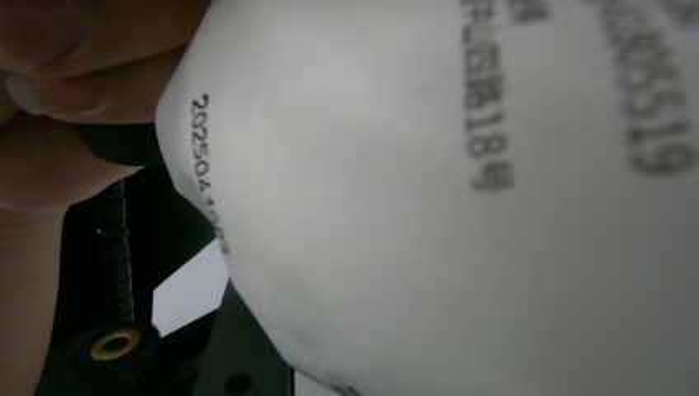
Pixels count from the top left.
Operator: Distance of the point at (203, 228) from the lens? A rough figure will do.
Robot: Along the camera's viewing axis, the point at (203, 228) is 0.45 meters out.
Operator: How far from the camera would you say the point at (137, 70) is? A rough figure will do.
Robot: The range from the camera to the point at (137, 70) is 0.07 meters.
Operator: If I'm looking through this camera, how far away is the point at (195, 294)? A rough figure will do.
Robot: Looking through the camera, the point at (195, 294) is about 0.34 meters away.
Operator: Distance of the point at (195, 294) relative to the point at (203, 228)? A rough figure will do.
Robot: Taking depth into account, the point at (203, 228) and the point at (195, 294) are 0.12 meters apart.
